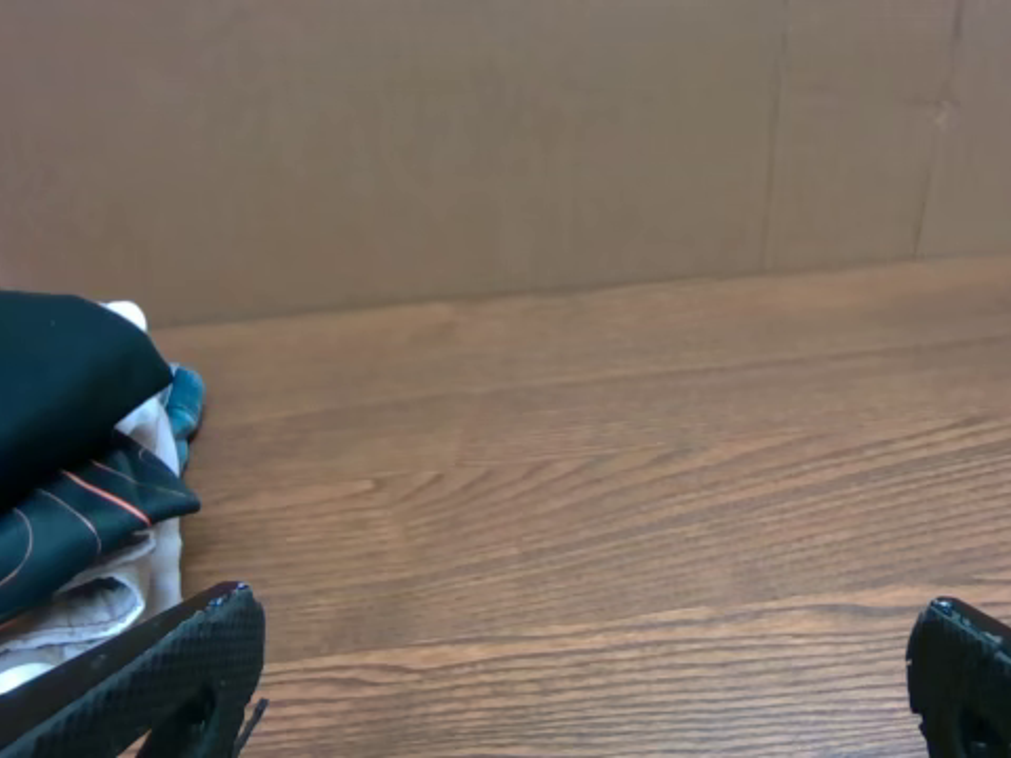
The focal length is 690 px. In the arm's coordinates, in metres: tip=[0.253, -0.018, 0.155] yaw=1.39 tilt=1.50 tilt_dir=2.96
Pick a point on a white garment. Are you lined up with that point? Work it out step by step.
White garment: pixel (123, 590)
Going straight down, the gripper lands: below the image
Error right in the image ≈ -0.189 m
Error up in the image ≈ 0.123 m
Image right, in the arm's axes = (cos(yaw), sin(yaw)) = (cos(1.39), sin(1.39)) = (0.180, 0.984)
Image up, in the arm's axes = (-sin(yaw), cos(yaw)) = (-0.984, 0.180)
Move = error right * image right + error up * image up = -0.189 * (0.180, 0.984) + 0.123 * (-0.984, 0.180) = (-0.155, -0.164) m
New position = tip + move = (0.253, -0.018) + (-0.155, -0.164) = (0.098, -0.182) m
Length of the move = sqrt((-0.155)^2 + (-0.164)^2) = 0.226 m
Lined up (within 0.02 m)? 0.226 >= 0.02, so no
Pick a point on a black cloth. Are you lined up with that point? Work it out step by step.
Black cloth: pixel (110, 495)
Going straight down, the gripper lands: below the image
Error right in the image ≈ -0.186 m
Error up in the image ≈ 0.135 m
Image right, in the arm's axes = (cos(yaw), sin(yaw)) = (cos(1.39), sin(1.39)) = (0.180, 0.984)
Image up, in the arm's axes = (-sin(yaw), cos(yaw)) = (-0.984, 0.180)
Move = error right * image right + error up * image up = -0.186 * (0.180, 0.984) + 0.135 * (-0.984, 0.180) = (-0.166, -0.159) m
New position = tip + move = (0.253, -0.018) + (-0.166, -0.159) = (0.087, -0.177) m
Length of the move = sqrt((-0.166)^2 + (-0.159)^2) = 0.230 m
Lined up (within 0.02 m)? 0.230 >= 0.02, so no
